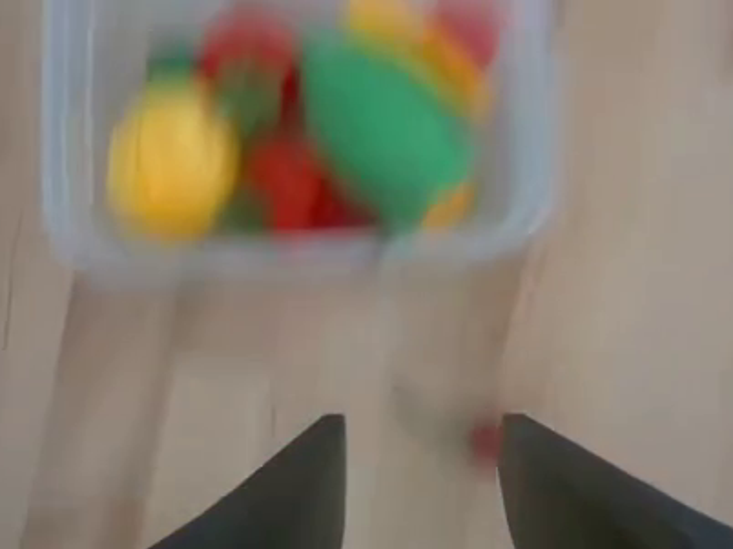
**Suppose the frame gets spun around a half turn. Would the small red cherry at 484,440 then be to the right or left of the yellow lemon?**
left

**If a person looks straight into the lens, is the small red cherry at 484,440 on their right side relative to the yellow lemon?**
no

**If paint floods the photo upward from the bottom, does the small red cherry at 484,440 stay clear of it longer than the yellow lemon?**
no

